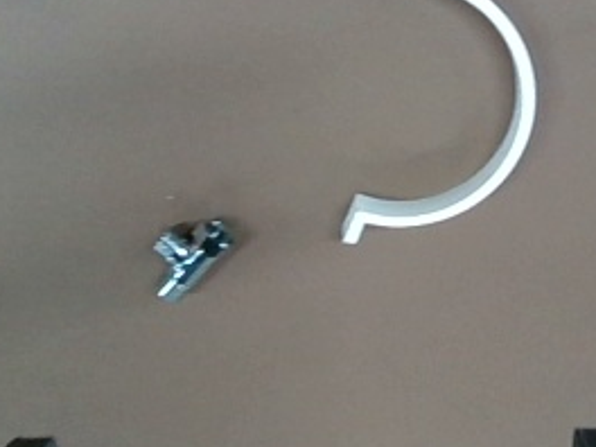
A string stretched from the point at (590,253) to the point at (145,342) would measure 30.3 cm.
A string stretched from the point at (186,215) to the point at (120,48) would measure 11.5 cm.
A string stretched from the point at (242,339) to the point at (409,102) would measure 19.7 cm.
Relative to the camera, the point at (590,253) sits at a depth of 56.8 cm.
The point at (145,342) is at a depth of 61.3 cm.
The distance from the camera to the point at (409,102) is 54.0 cm.
